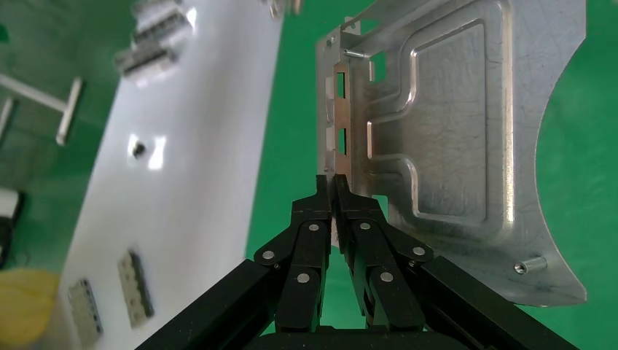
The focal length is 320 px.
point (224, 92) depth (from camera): 0.492 m
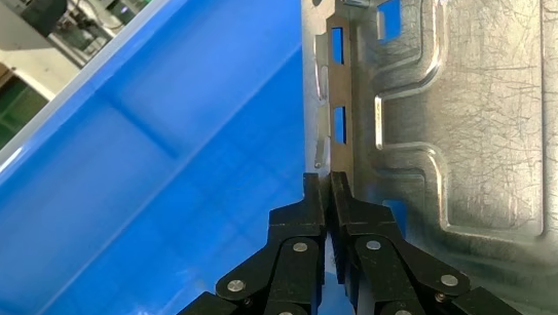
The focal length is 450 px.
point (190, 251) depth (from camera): 0.233 m
